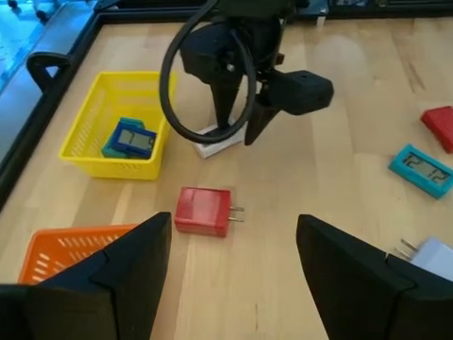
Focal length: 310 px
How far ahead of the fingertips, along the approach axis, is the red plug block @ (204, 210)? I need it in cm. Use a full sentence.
The remaining forward travel before the fingers are even with the red plug block @ (204, 210) is 19.3 cm.

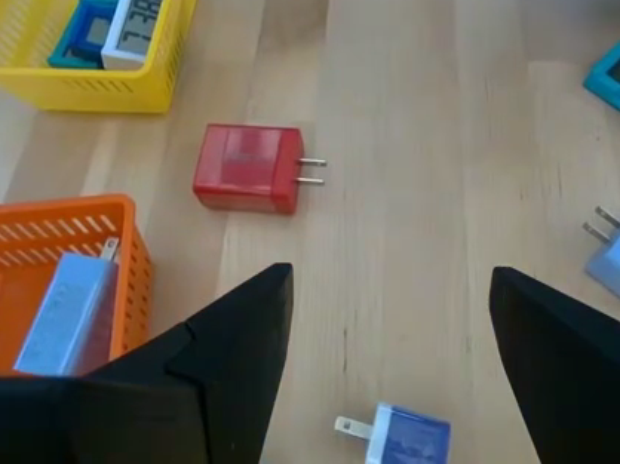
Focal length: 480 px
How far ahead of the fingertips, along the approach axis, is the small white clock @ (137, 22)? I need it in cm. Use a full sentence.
The remaining forward travel before the fingers are even with the small white clock @ (137, 22) is 23.0 cm.

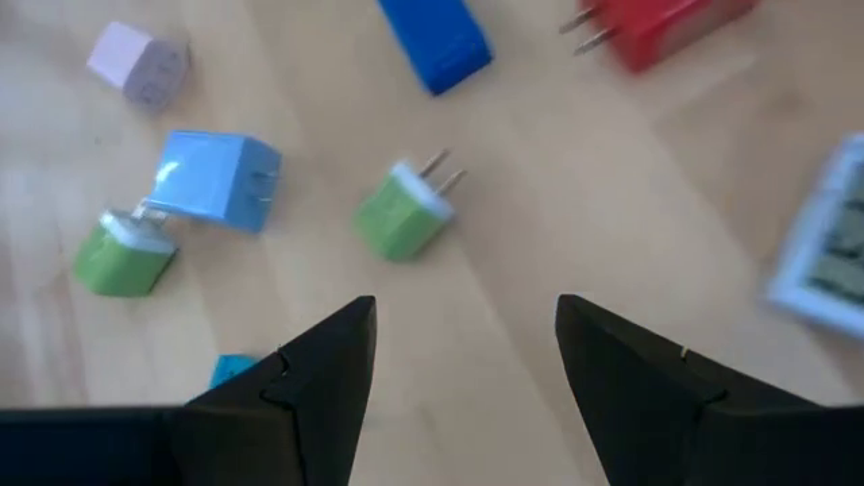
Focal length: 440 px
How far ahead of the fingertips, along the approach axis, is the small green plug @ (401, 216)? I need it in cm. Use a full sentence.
The remaining forward travel before the fingers are even with the small green plug @ (401, 216) is 7.6 cm.

